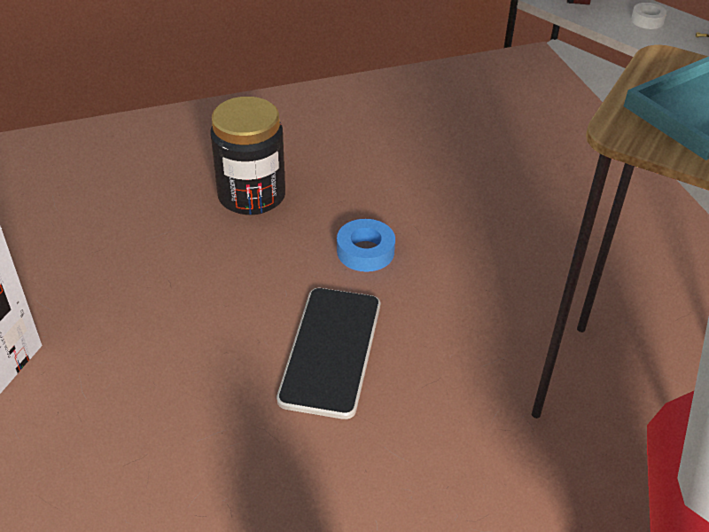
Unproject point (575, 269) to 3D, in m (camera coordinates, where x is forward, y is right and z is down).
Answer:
(0.646, 0.162, 0.003)

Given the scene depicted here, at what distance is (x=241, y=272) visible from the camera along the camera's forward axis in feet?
2.94

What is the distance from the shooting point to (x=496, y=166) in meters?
1.03

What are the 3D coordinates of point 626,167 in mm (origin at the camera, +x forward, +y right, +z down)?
(709, 218, -79)

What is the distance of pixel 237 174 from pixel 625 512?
1.616 feet

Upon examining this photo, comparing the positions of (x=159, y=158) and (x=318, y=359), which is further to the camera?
(x=159, y=158)

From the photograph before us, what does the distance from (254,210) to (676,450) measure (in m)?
0.56

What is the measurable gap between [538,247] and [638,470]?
0.28 m

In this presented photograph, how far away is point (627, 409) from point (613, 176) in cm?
33.8

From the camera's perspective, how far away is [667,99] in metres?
0.59

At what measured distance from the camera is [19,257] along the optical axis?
905mm

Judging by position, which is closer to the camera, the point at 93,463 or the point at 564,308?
the point at 564,308

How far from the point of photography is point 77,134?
105.9 centimetres

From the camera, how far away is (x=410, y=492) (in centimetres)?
71.7

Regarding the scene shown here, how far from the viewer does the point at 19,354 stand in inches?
31.08

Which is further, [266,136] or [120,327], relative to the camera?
[266,136]

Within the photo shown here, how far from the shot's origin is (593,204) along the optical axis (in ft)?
1.98
